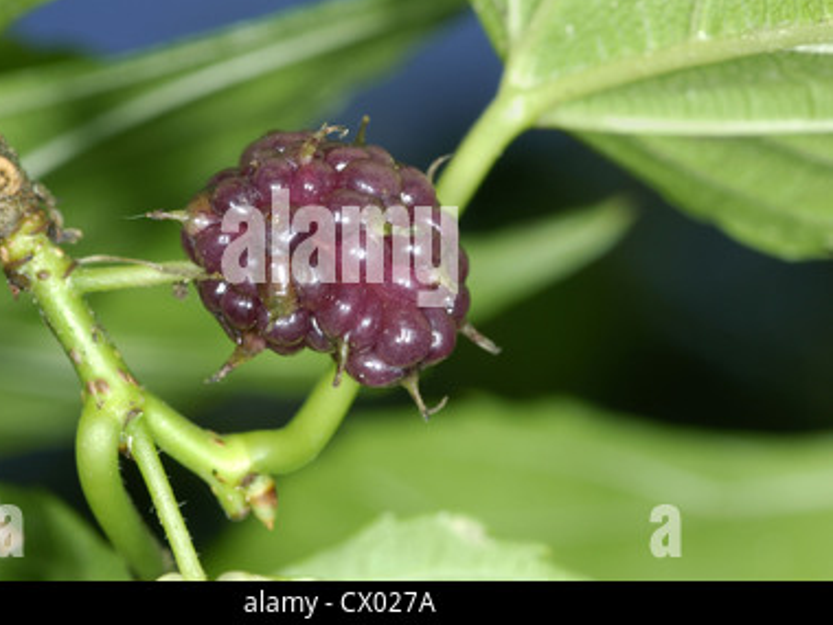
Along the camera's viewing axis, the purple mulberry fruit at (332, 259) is 10.9 cm out.
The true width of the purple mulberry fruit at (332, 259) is 1.5 cm.
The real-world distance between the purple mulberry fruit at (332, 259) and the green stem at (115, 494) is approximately 1.8 cm.
